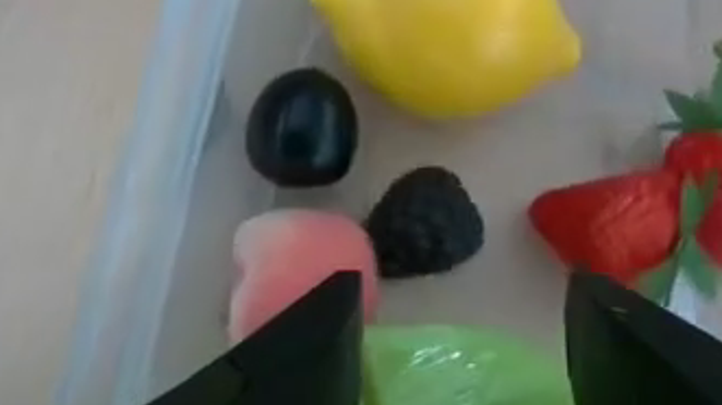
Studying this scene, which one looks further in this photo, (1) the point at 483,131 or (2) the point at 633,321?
(1) the point at 483,131

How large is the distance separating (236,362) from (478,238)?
0.10 m

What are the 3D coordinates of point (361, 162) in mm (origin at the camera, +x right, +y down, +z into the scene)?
(0, -10, 170)

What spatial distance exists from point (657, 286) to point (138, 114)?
5.14 inches

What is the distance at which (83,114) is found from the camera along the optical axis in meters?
0.16

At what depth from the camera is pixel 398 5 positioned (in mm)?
139

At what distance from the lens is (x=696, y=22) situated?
0.691 ft

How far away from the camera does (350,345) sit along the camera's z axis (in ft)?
0.31

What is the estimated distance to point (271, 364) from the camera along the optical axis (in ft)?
0.25

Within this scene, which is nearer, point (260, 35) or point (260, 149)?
point (260, 149)

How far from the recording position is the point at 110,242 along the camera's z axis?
152 millimetres

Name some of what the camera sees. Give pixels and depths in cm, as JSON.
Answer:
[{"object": "yellow lemon", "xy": [448, 14], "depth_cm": 14.0}]

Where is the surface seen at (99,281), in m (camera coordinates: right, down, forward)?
(-0.054, 0.017, 0.150)

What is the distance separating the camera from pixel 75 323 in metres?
0.15

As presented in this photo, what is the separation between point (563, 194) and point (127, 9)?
11.3 centimetres

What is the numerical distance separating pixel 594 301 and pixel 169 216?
0.10m

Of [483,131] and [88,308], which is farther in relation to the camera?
[483,131]

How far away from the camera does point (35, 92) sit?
0.15 meters
